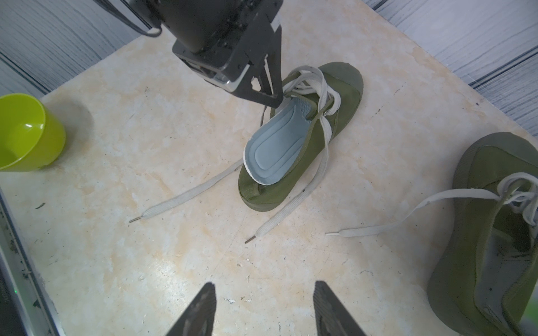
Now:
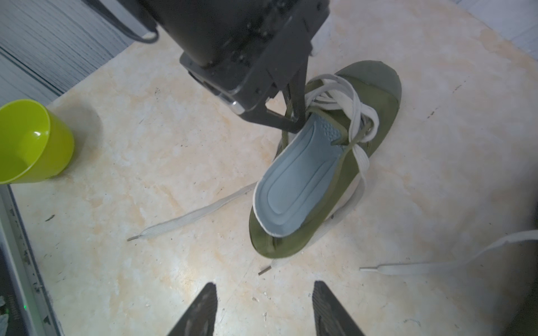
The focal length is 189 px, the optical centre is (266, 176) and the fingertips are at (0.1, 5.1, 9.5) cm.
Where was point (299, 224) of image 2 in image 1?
[279, 178]
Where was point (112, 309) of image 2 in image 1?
[106, 285]
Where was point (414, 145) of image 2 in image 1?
[366, 135]
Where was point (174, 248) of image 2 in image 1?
[166, 227]
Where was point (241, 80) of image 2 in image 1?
[227, 59]
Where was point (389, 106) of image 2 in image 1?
[353, 97]
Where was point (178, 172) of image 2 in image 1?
[168, 161]
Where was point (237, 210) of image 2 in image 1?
[222, 191]
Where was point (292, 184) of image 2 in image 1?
[275, 149]
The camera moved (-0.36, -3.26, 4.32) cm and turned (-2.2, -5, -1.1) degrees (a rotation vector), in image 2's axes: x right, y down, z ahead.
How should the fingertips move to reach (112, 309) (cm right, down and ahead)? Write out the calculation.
Same point in image 1: (106, 285)
Lens distortion: small
With the camera's turn undone = (106, 285) rotated by (2.2, 5, 1.1) degrees = (133, 266)
Parallax in y = 266 − 309 = -43 px
Pixels from centre = 266 − 176 = 90 px
Depth = (focal length × move down − pixels from centre × move ahead) / parallax = (189 × (-3.26) − 90 × 4.32) / (-43) = (-616.14 − 388.8) / (-43) = -1004.94 / (-43) = 23.4 cm
Right of the camera ≈ -19.1 cm
Down from the camera ≈ 15.4 cm
From the fingertips = (right, down, depth) − fingertips = (-19.1, 15.4, 23.4) − (0.1, 5.1, 9.5) = (-19.2, 10.3, 13.9) cm
Between the fingers? no
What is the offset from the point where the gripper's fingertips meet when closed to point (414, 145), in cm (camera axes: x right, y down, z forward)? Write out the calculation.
Same point in image 1: (366, 135)
Lens distortion: small
With the camera's turn undone = (366, 135) rotated by (2.2, 5, 1.1) degrees = (390, 127)
Parallax in x = 390 − 414 = -24 px
Pixels from centre = 390 − 266 = 124 px
Depth = (focal length × move right − pixels from centre × move ahead) / parallax = (189 × (-0.36) − 124 × 4.32) / (-24) = (-68.04 − 535.68) / (-24) = -603.72 / (-24) = 25.2 cm
Right of the camera ≈ 19.9 cm
Down from the camera ≈ -4.0 cm
From the fingertips = (right, down, depth) − fingertips = (19.9, -4.0, 25.2) − (0.1, 5.1, 9.5) = (19.8, -9.1, 15.7) cm
Between the fingers? no
